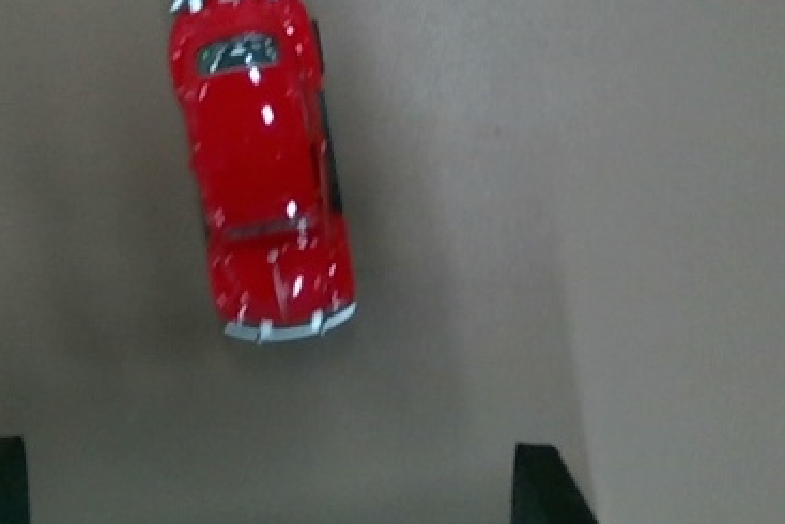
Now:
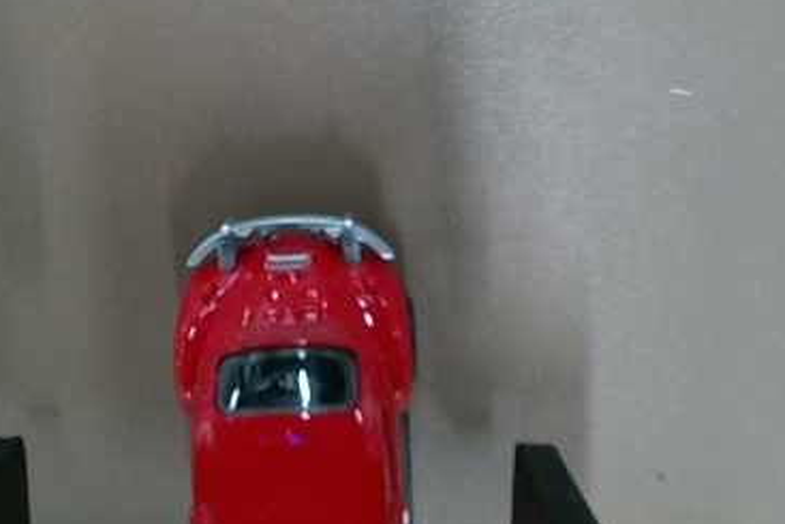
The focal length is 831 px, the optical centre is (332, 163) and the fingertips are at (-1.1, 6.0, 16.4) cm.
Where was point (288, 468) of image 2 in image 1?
[247, 103]
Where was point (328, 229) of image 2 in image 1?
out of view
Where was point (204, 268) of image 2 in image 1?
[181, 9]
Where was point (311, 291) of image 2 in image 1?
[249, 8]
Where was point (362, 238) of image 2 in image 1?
out of view
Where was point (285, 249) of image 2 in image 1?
out of view
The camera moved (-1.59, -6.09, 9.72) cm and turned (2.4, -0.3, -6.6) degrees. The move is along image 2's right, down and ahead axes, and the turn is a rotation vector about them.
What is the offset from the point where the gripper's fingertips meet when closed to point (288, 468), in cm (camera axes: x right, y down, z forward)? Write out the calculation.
Match in image 1: (247, 103)
Lens distortion: small
Without the rotation = (247, 103) rotated by (-2.4, 0.3, 6.6) degrees = (257, 129)
Shift in y = 129 - 468 = -339 px
Pixels from centre = 129 - 163 = -34 px
Depth = (focal length × move down - pixels from centre × move ahead) / shift = (831 × (-6.09) - (-34) × 9.72) / (-339) = (-5060.79 - (-330.48)) / (-339) = -4730.31 / (-339) = 14.0 cm
Right of the camera = (x - centre x) × depth / focal length = (288 - 332) × 14.0 / 831 = -0.7 cm
Down from the camera = (y - centre y) × depth / focal length = (468 - 163) × 14.0 / 831 = 5.1 cm
From the fingertips = (right, down, depth) - fingertips = (-0.7, 5.1, 14.0) - (-1.1, 6.0, 16.4) = (0.4, -0.9, -2.4) cm
Would closing now pinch that exact spot? maybe
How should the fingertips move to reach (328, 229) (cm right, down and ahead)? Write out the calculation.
Match in image 1: out of view, so can't triangulate
Depth ≈ 16.3 cm
Right of the camera = (x - centre x) × depth / focal length = (328 - 332) × 16.3 / 831 = -0.1 cm
Down from the camera = (y - centre y) × depth / focal length = (229 - 163) × 16.3 / 831 = 1.3 cm
From the fingertips = (right, down, depth) - fingertips = (-0.1, 1.3, 16.3) - (-1.1, 6.0, 16.4) = (1.0, -4.7, -0.1) cm
Would closing now pinch that exact spot? no
